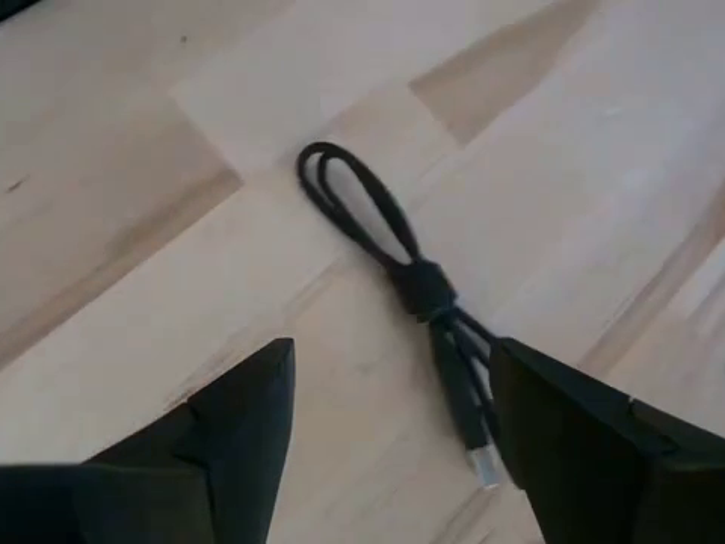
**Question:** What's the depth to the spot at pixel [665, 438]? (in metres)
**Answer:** Roughly 0.063m.

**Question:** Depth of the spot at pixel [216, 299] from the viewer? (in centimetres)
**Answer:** 15.6cm from the camera.

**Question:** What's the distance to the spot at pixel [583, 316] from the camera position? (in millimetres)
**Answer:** That's 177mm.

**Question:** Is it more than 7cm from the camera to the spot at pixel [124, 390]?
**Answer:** yes

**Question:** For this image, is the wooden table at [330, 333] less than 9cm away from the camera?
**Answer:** no

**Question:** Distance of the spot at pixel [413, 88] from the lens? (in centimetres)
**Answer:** Approximately 18.3cm.

